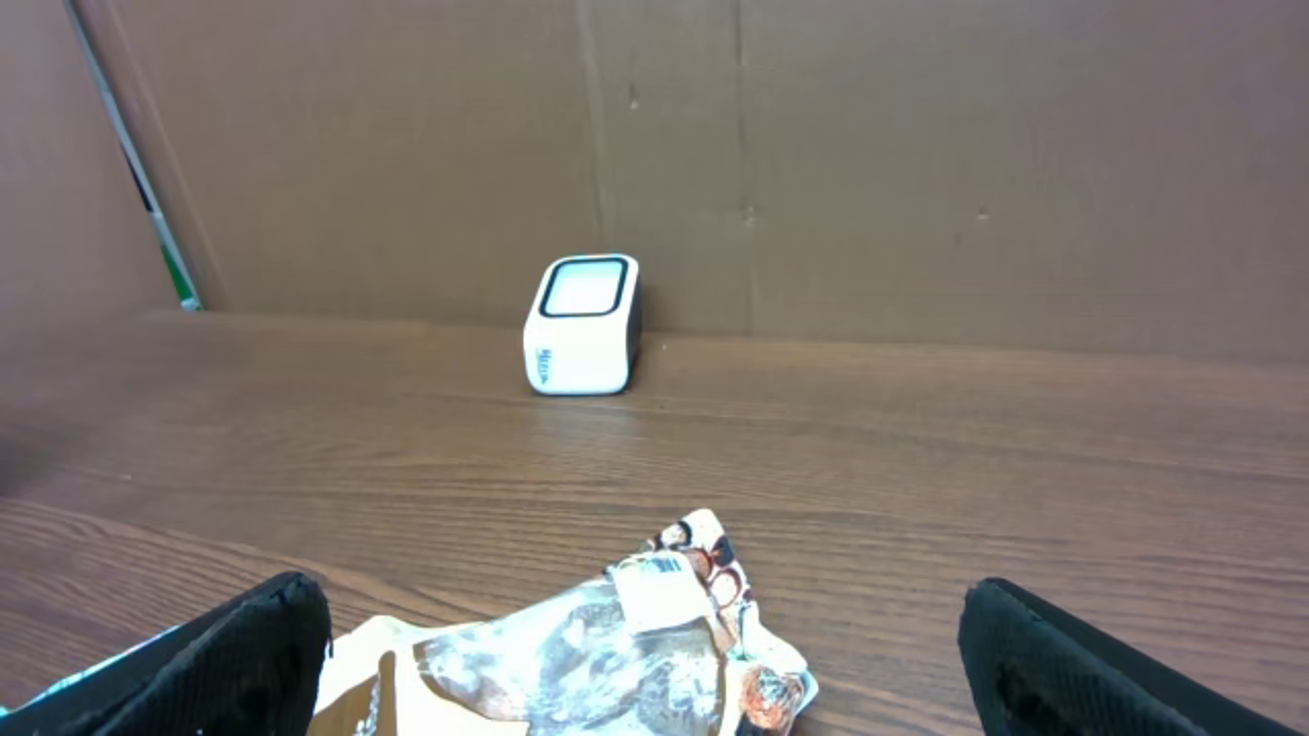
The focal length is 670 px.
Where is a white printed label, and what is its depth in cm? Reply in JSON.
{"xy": [661, 591], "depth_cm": 30.9}
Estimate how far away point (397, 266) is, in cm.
80.0
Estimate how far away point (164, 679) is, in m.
0.065
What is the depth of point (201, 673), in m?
0.069
